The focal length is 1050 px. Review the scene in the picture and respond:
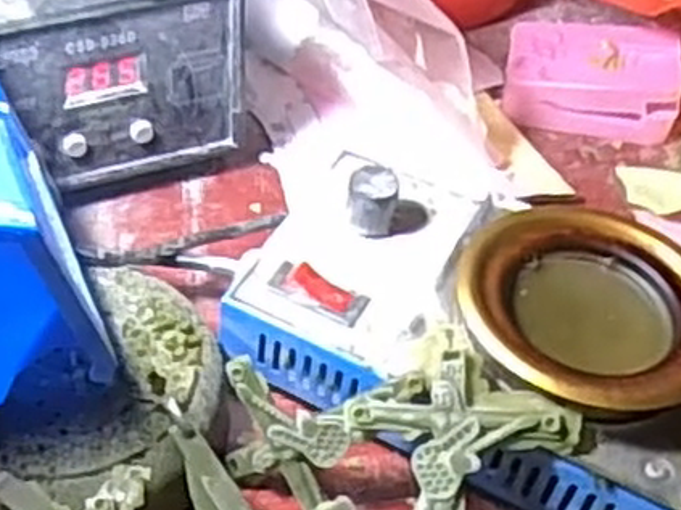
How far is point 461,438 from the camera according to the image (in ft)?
1.026

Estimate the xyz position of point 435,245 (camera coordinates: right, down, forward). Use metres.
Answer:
(0.031, -0.003, 0.372)

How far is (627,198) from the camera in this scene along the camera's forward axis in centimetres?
45.9

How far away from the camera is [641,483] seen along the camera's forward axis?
1.042 feet

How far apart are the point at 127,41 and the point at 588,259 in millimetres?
179

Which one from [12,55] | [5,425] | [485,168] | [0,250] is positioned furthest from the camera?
[485,168]

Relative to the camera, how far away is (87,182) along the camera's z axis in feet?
1.364

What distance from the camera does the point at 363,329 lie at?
0.344 meters

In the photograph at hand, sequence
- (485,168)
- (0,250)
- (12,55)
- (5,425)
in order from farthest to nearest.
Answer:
(485,168) → (12,55) → (5,425) → (0,250)

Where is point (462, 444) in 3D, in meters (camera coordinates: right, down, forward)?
(0.034, 0.054, 0.312)

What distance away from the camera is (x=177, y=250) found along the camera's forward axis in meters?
0.377

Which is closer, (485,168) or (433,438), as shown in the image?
(433,438)

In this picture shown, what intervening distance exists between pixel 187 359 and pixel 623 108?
0.797 ft

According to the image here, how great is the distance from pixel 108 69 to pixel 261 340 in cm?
12.3

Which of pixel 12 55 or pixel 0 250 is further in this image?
pixel 12 55

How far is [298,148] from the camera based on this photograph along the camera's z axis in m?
0.461

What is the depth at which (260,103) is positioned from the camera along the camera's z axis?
48.2 centimetres

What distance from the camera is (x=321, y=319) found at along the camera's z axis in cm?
34.6

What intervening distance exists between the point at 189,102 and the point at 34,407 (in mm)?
150

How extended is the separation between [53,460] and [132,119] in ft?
0.504

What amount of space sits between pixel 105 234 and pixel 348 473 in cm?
14.1

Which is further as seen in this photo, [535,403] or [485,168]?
[485,168]

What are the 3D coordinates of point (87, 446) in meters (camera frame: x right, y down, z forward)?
(-0.076, 0.058, 0.311)
